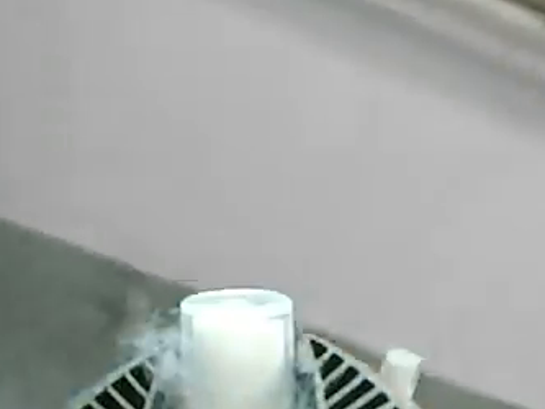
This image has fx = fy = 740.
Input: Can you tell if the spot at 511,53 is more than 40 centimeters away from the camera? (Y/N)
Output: Y.
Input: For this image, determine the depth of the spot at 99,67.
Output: 48.0 centimeters.
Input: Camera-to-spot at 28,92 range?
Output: 48.6 centimeters.
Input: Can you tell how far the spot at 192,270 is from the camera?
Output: 54.4 centimeters.
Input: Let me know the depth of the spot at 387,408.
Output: 11.0 centimeters.
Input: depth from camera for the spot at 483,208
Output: 52.9 centimeters.
